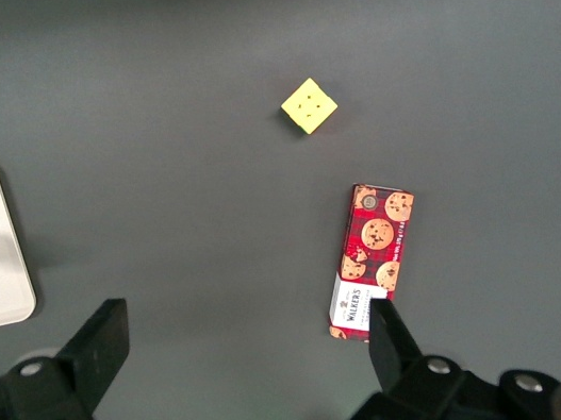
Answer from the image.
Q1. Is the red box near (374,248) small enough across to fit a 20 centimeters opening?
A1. Yes.

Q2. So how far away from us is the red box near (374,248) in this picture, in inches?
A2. Maybe 24.0 inches.

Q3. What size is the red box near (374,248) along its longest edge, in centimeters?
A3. I'd guess 23.8 centimeters.

